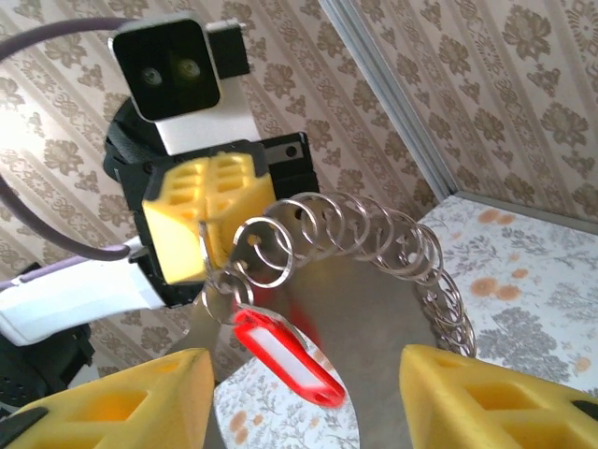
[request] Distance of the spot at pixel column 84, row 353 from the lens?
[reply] Approximately 42.5cm
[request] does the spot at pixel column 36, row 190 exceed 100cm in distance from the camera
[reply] No
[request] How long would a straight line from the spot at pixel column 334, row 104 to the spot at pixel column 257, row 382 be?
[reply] Approximately 59.9cm
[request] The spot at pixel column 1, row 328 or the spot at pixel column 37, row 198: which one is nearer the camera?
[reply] The spot at pixel column 1, row 328
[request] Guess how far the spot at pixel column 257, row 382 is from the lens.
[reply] Approximately 73.3cm
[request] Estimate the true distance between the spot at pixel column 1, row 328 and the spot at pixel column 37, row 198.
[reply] Approximately 44.7cm
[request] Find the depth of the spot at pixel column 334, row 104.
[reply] Approximately 78.5cm
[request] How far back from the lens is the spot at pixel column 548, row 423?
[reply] Approximately 5.8cm
